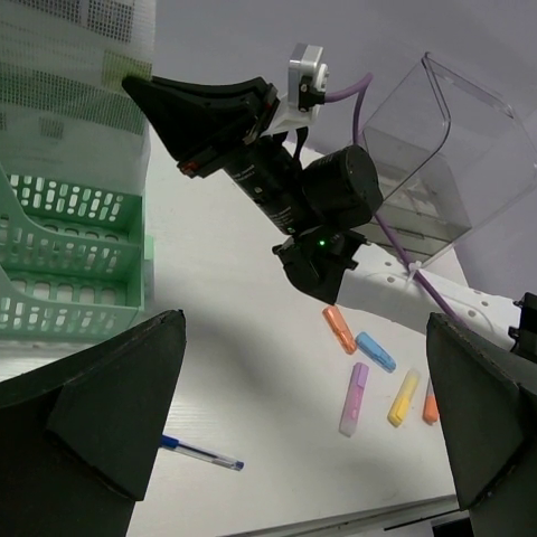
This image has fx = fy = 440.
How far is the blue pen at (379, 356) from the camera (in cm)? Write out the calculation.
Real span ≈ 8.7 cm
Edges: (357, 335), (394, 370)
Span in pixels = √((394 - 357)² + (370 - 335)²) = 51 px
Distance = focal length · real span / span in pixels = 440 · 8.7 / 51 = 75.1 cm
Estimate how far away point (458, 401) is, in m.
0.114
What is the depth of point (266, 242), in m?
0.742
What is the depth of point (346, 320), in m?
0.751
